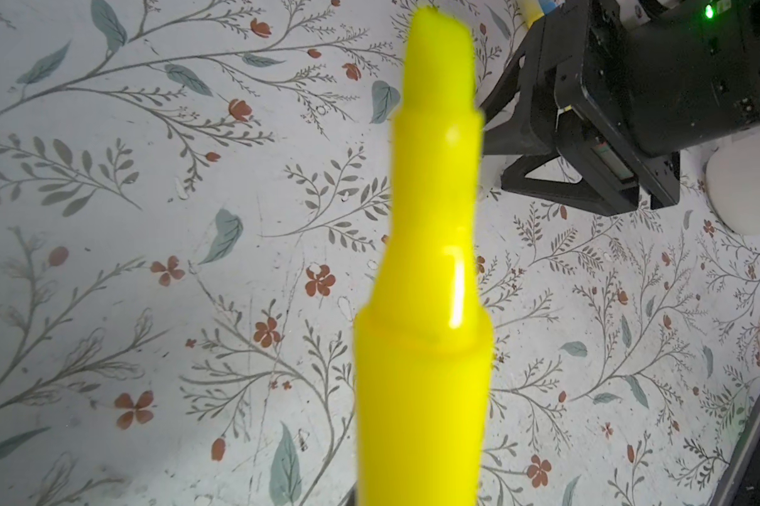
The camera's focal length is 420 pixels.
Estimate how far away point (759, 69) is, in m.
0.155
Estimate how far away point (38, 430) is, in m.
0.149
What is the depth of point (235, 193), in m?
0.203
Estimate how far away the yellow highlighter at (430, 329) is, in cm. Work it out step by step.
Real size ≈ 1.6 cm
Edges: (354, 329), (492, 329)
Size in the image = 492 - 354 = 138 px
Distance from the camera = focal length * real size / size in the image = 420 * 1.6 / 138 = 4.9 cm
